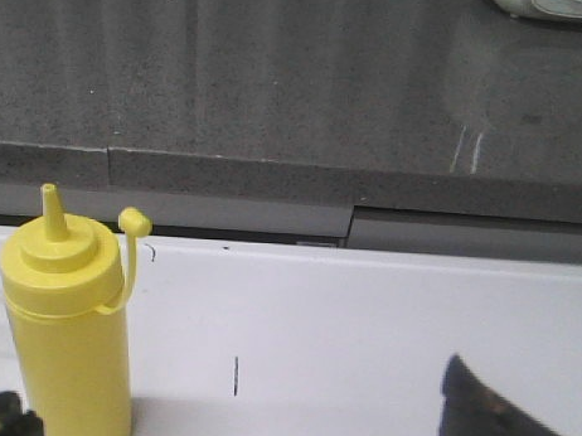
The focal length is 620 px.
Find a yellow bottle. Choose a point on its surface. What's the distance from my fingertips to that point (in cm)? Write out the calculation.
Where the fingertips would meet: pixel (240, 432), depth: about 11.7 cm
Yellow bottle: pixel (67, 291), depth: about 29.9 cm
Forward = object depth - fingertip depth = 29.9 - 11.7 = 18.2 cm
Right of the fingertips: about -7.9 cm
Down from the fingertips: about -1.7 cm
Distance = sqrt(forward^2 + right^2 + down^2) = sqrt(18.2^2 + (-7.9)^2 + (-1.7)^2) = 19.9 cm
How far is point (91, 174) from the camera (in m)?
0.550
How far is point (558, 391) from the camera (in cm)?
47.9
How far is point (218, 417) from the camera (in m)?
0.441
